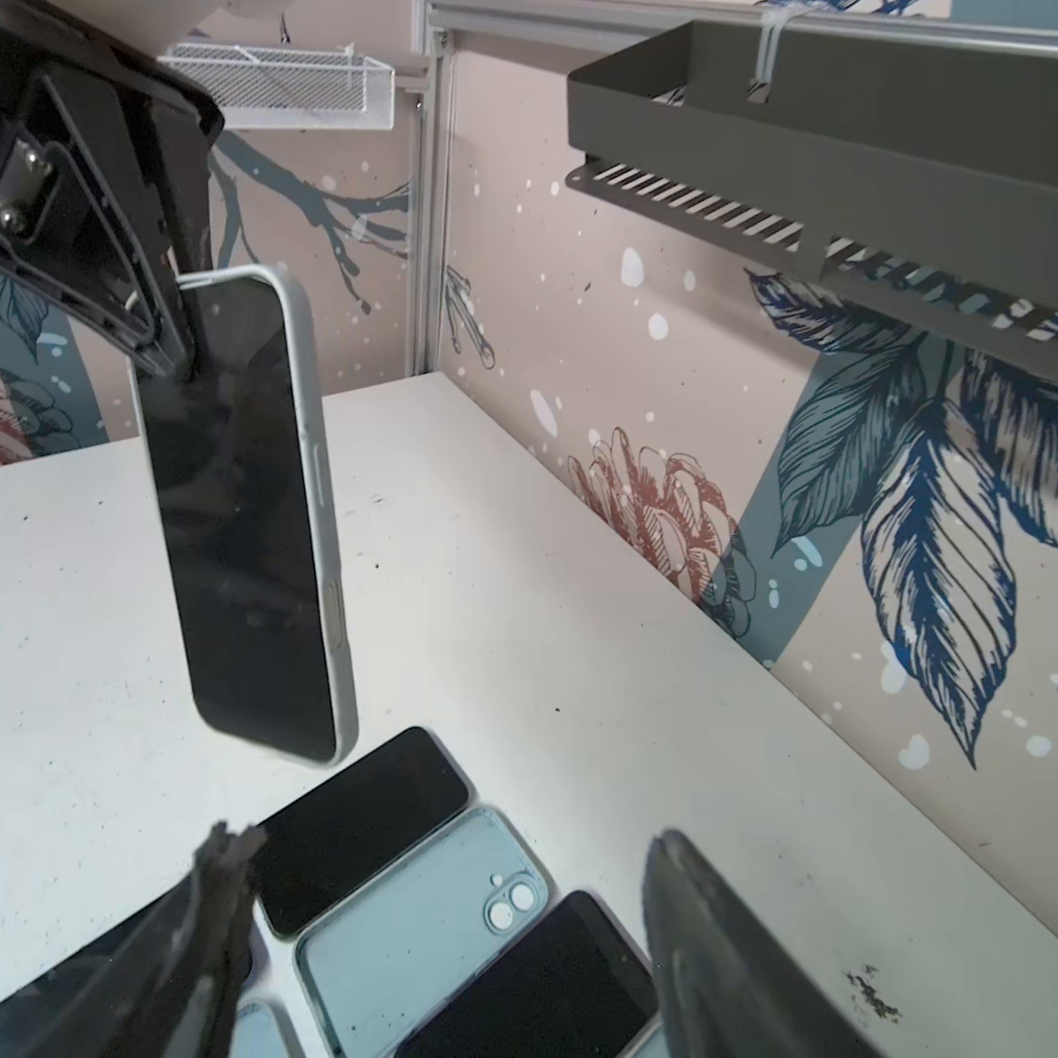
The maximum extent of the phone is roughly 15 cm.
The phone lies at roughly 19 cm from the camera.
